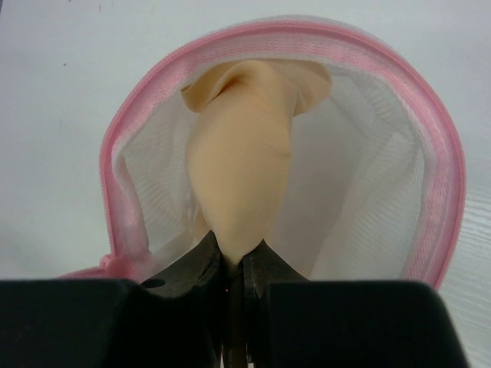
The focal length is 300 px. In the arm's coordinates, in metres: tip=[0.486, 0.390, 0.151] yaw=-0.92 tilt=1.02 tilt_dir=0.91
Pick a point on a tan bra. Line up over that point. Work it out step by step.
Tan bra: at (242, 162)
Where the gripper would land: (293, 219)
Gap right in the picture ≈ 0.019 m (measured in the arm's xy plane; from this camera angle, the point appears left of the landing spot)
Gap up in the picture ≈ 0.025 m
Picture right, in the arm's axes = (cos(yaw), sin(yaw)) = (cos(-0.92), sin(-0.92)) = (0.606, -0.796)
Picture up, in the arm's axes = (-sin(yaw), cos(yaw)) = (0.796, 0.606)
Move = gap right * picture right + gap up * picture up = 0.019 * (0.606, -0.796) + 0.025 * (0.796, 0.606) = (0.031, 0.000) m
Target = tip + move = (0.486, 0.390) + (0.031, 0.000) = (0.517, 0.390) m
Length of the move = sqrt(0.031^2 + 0.000^2) = 0.031 m
Already lined up (within 0.02 m)? 0.031 >= 0.02, so no
